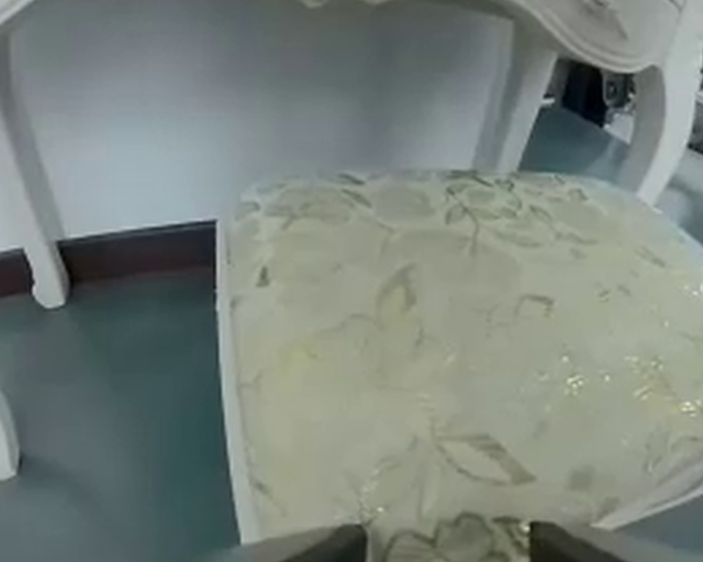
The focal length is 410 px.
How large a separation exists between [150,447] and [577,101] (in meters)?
3.52

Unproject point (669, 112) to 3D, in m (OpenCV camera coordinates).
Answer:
(0.381, -0.228, 0.400)

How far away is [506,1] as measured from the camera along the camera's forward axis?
31.8cm

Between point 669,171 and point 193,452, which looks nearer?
point 669,171

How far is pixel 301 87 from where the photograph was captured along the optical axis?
729 mm

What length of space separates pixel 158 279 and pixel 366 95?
0.55 metres

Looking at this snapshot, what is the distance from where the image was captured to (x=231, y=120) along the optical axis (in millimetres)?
736

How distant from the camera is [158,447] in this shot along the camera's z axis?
1.860 feet

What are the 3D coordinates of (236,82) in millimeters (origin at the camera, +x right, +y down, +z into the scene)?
(-206, -342, 697)

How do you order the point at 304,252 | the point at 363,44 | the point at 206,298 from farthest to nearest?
the point at 206,298
the point at 363,44
the point at 304,252

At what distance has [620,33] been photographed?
0.32 m

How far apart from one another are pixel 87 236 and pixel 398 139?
0.65 m

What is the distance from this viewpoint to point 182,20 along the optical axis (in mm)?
610

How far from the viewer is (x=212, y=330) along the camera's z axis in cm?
74.9

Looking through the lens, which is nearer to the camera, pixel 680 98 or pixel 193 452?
pixel 680 98

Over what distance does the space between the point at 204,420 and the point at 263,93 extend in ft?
1.81

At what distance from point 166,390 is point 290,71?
1.872 feet

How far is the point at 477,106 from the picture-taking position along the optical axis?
0.82m

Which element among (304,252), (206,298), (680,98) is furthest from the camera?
(206,298)

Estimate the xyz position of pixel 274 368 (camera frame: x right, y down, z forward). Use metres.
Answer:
(-0.028, 0.031, 0.146)

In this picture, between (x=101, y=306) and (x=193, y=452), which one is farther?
(x=101, y=306)

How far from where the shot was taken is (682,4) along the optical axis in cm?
32.0

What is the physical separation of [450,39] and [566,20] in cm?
45.0
